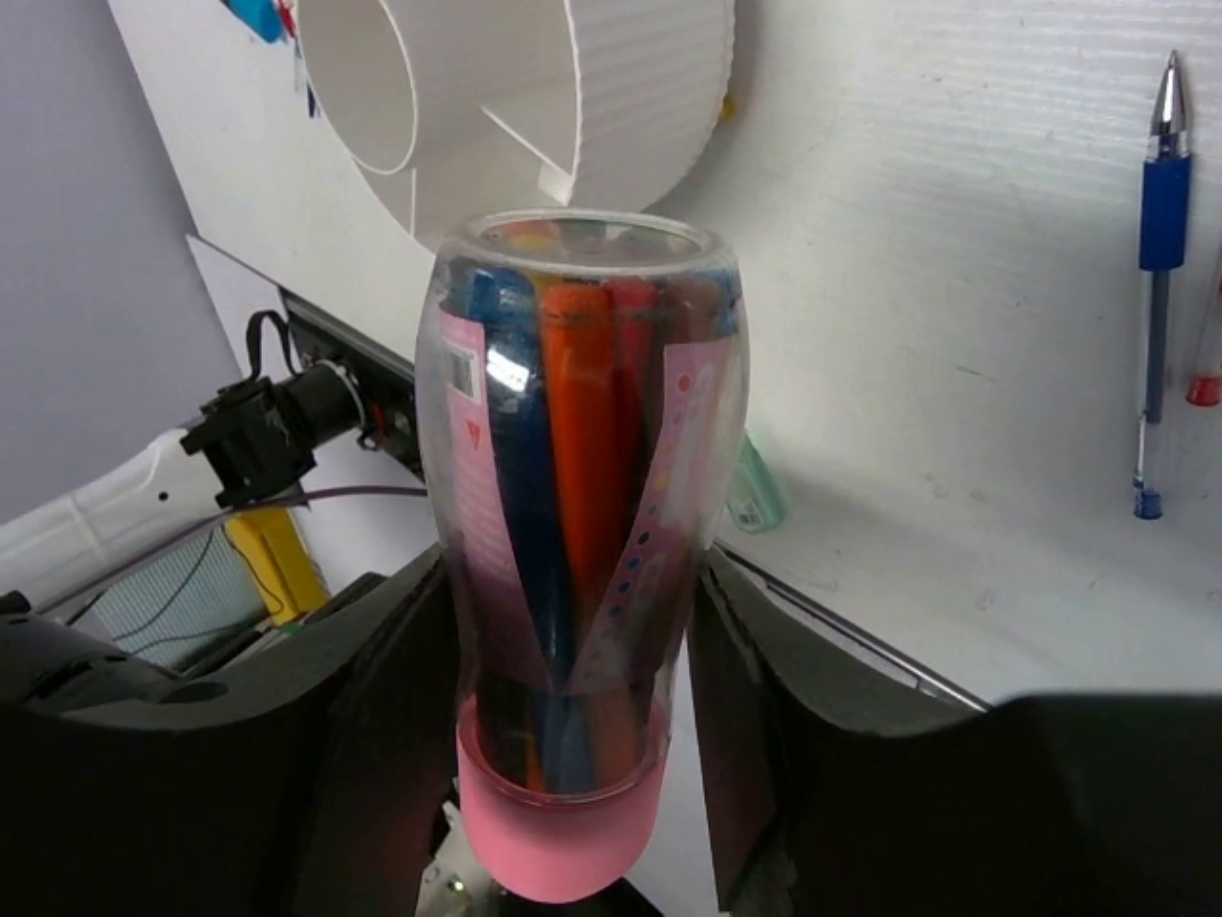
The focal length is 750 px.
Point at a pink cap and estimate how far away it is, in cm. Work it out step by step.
Location: (558, 839)
Opposite edges: (461, 799), (660, 803)
Size in pixels = sqrt((660 - 461)^2 + (803 - 799)^2) = 199 px
Real size: about 3.9 cm
Distance = focal length * real size / size in pixels = 750 * 3.9 / 199 = 14.7 cm
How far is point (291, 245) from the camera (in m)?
0.618
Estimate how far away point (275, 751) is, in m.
0.060
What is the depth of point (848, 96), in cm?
24.8
